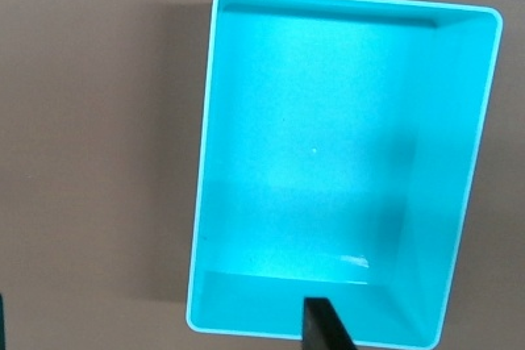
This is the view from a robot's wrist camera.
I want to touch the bin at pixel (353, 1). How should I move, in my own frame?
Answer:
Right 150 millimeters, up 128 millimeters, forward 281 millimeters.
